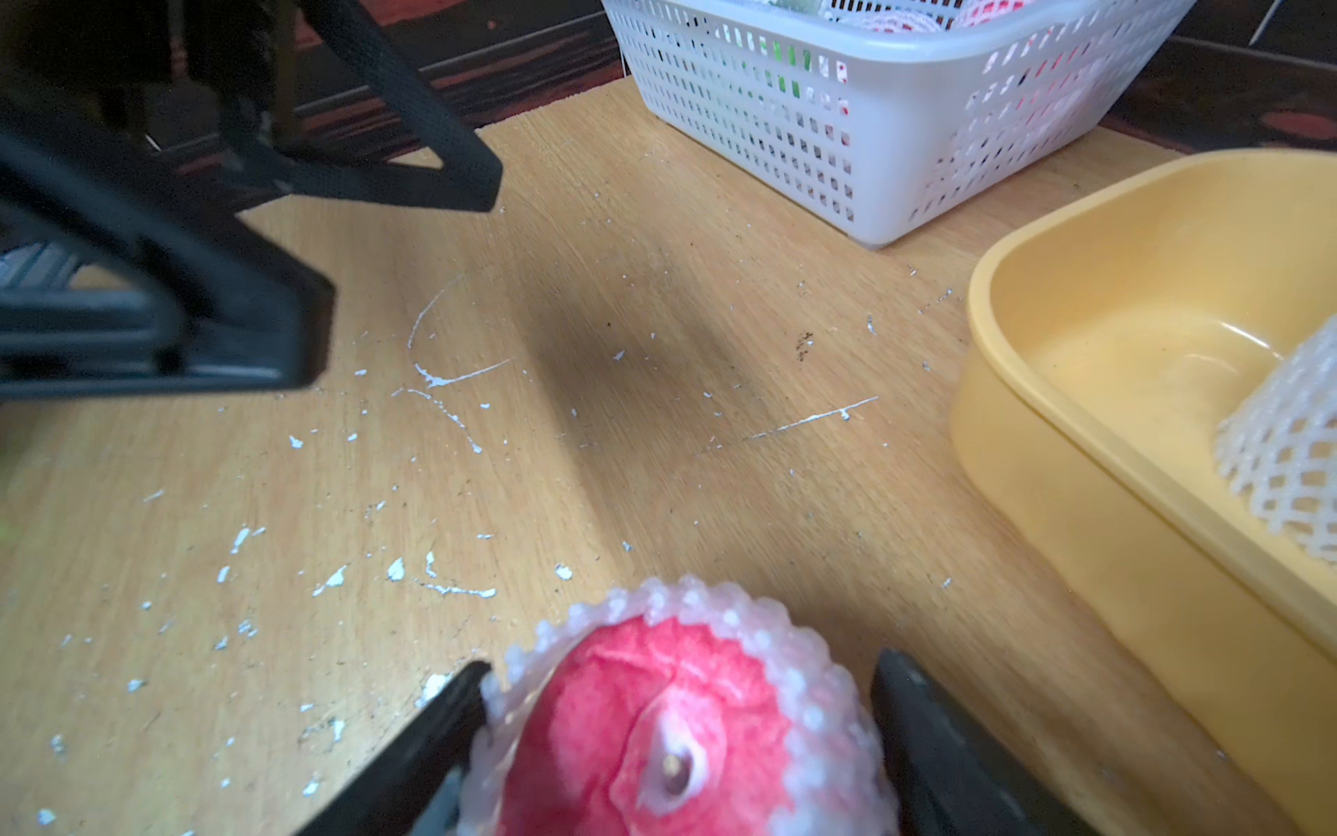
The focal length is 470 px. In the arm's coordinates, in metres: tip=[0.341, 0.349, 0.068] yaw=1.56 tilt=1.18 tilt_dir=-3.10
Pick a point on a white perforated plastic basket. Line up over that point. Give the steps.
White perforated plastic basket: pixel (879, 126)
Going straight down, the gripper lands at: (679, 680)
Gap right in the image ≈ 0.088 m
Gap up in the image ≈ 0.198 m
Image right, in the arm's axes = (cos(yaw), sin(yaw)) = (cos(1.56), sin(1.56)) = (0.011, 1.000)
Image up, in the arm's axes = (-sin(yaw), cos(yaw)) = (-1.000, 0.011)
Move = gap right × image right + gap up × image up = 0.088 × (0.011, 1.000) + 0.198 × (-1.000, 0.011) = (-0.197, 0.090) m
New position = tip + move = (0.341, 0.349) + (-0.197, 0.090) = (0.144, 0.439) m
Distance to move = √((-0.197)² + 0.090²) = 0.217 m
Lined up already (within 0.02 m)? 0.217 ≥ 0.02, so no
